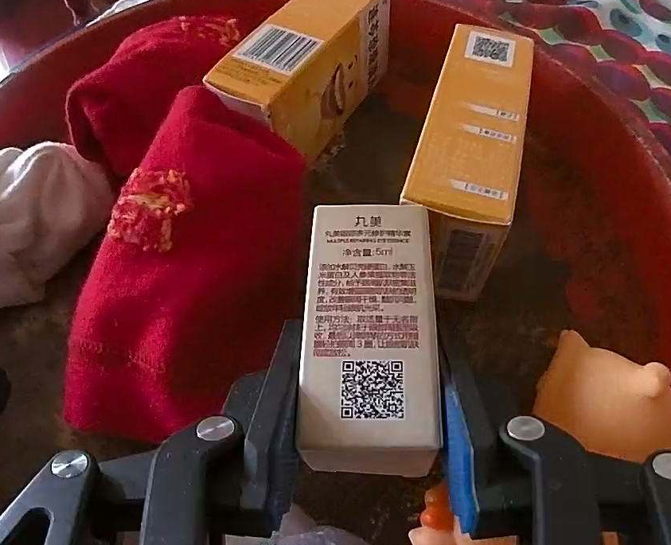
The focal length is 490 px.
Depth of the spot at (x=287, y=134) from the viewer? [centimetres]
about 16.3 cm

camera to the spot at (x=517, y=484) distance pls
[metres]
about 0.072 m

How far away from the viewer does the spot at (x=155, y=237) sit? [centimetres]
about 12.8 cm

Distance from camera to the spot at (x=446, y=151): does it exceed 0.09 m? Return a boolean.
true

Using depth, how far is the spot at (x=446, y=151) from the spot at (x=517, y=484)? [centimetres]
about 9.0 cm

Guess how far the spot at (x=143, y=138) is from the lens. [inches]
about 6.1 in

